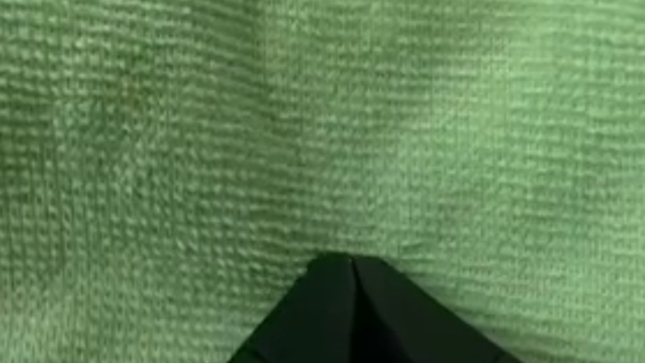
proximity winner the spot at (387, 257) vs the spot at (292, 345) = spot at (292, 345)
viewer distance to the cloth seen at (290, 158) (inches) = 4.2
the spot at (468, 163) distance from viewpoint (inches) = 4.2
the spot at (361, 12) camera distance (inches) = 4.3
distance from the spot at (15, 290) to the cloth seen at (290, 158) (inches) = 1.7
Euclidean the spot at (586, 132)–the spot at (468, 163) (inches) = 0.7
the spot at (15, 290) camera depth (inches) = 4.0
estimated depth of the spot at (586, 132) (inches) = 4.3
